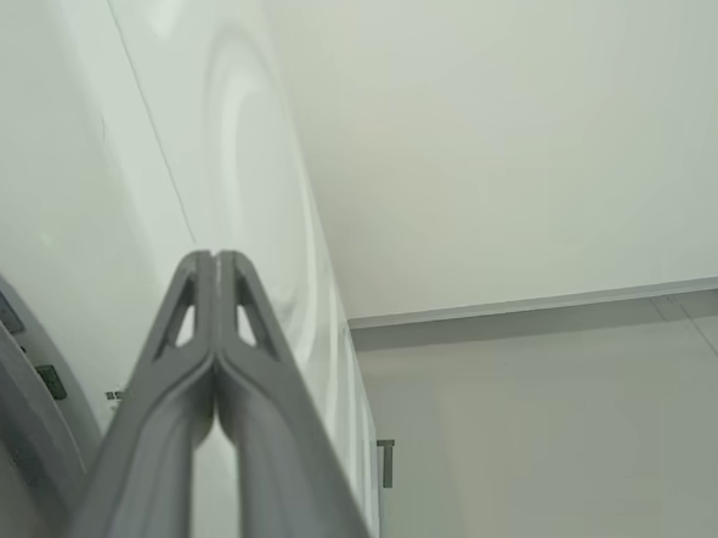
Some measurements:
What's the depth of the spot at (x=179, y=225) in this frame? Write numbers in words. twenty-six centimetres
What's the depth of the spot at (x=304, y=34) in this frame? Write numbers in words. seventy-three centimetres
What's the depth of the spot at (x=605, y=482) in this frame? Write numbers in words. seventy-five centimetres
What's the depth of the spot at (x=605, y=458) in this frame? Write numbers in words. seventy-eight centimetres
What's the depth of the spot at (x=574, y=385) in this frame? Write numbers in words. ninety centimetres
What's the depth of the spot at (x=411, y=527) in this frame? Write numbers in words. seventy-two centimetres
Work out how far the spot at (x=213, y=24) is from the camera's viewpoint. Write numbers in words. thirty-eight centimetres
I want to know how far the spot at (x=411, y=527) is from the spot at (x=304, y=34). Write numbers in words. sixty centimetres
